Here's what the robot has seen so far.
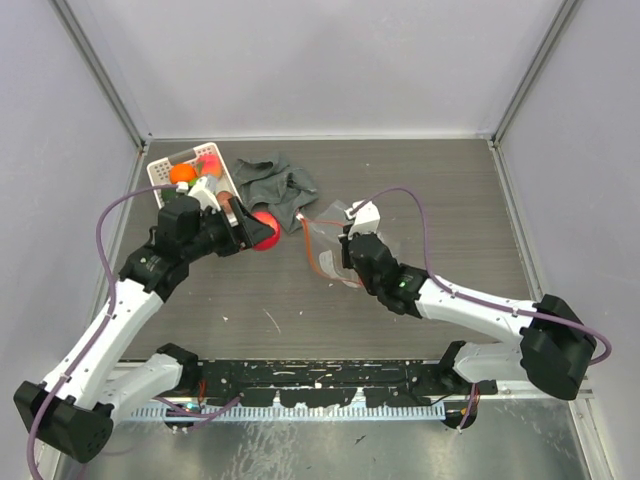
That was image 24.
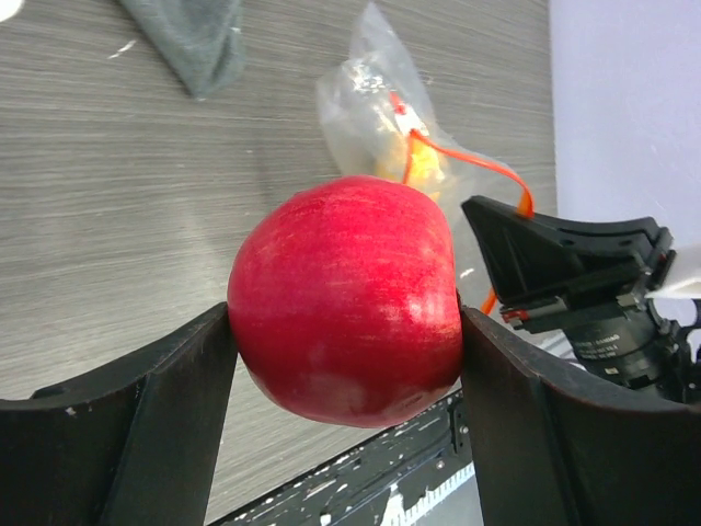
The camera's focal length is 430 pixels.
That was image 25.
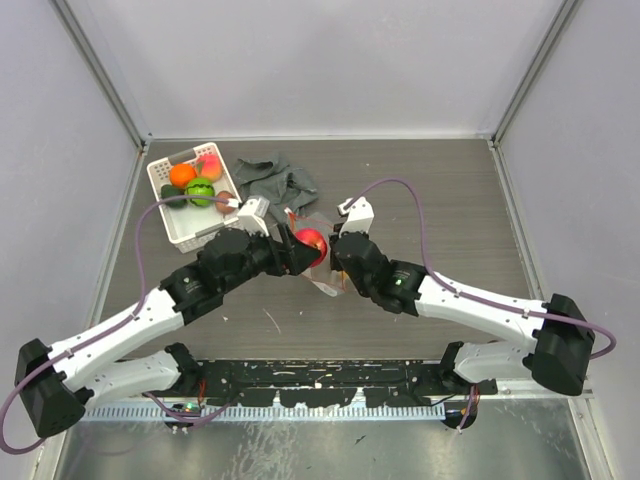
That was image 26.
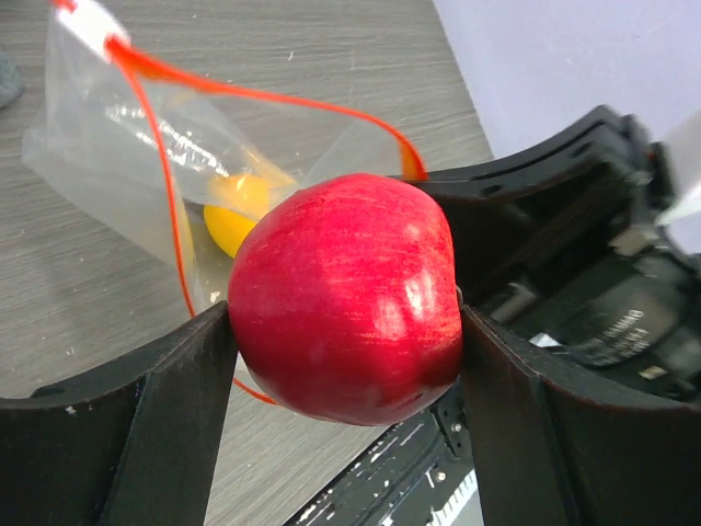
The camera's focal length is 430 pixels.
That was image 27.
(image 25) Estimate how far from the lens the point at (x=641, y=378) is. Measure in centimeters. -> 27.2
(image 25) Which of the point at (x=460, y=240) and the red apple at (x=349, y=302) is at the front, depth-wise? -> red apple at (x=349, y=302)
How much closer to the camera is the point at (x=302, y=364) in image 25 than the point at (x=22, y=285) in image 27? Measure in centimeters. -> 15.9
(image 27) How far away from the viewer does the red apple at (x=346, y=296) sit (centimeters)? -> 11.0
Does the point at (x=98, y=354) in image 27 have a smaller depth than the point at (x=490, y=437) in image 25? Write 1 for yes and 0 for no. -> 0
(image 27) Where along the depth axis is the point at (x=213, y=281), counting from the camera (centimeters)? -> 35.0
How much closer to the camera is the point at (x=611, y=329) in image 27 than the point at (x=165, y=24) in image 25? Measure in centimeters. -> 13.1
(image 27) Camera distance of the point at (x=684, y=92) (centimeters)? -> 54.5
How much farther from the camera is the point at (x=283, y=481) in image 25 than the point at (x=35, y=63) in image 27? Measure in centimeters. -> 9.4
